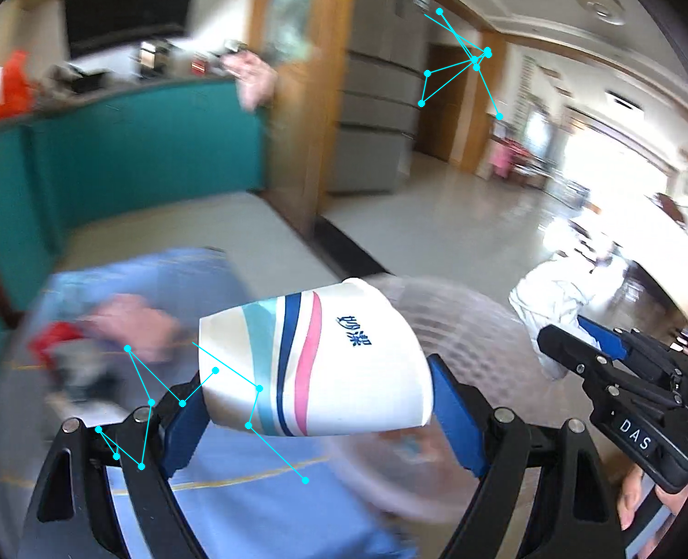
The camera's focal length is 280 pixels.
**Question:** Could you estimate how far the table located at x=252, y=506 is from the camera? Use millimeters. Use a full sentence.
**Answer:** Relative to the camera, the table located at x=252, y=506 sits at a depth of 154 millimetres.

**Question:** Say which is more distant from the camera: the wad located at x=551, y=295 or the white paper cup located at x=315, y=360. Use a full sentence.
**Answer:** Depth comparison of the wad located at x=551, y=295 and the white paper cup located at x=315, y=360: the farther is the wad.

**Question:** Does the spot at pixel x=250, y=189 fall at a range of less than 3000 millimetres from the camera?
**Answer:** Yes

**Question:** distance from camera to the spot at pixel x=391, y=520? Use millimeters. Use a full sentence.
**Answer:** The range from the camera to the spot at pixel x=391, y=520 is 162 millimetres.

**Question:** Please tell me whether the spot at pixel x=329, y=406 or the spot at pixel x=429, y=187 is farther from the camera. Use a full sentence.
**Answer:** Comparing the spot at pixel x=329, y=406 with the spot at pixel x=429, y=187, the object at greater depth is the spot at pixel x=429, y=187.

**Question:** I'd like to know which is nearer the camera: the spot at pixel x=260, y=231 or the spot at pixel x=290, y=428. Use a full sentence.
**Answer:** Between the spot at pixel x=290, y=428 and the spot at pixel x=260, y=231, the nearer to the camera turns out to be the spot at pixel x=290, y=428.

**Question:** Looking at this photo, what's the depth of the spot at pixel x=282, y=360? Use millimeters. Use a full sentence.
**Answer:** The distance between the lens and the spot at pixel x=282, y=360 is 95 millimetres.

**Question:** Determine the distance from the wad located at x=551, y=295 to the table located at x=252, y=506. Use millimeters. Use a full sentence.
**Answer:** Measured point to point, the wad located at x=551, y=295 and the table located at x=252, y=506 are 254 millimetres apart.

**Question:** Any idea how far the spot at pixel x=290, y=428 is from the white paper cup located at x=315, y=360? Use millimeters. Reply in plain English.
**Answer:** Straight-line distance, the spot at pixel x=290, y=428 to the white paper cup located at x=315, y=360: 28 millimetres.

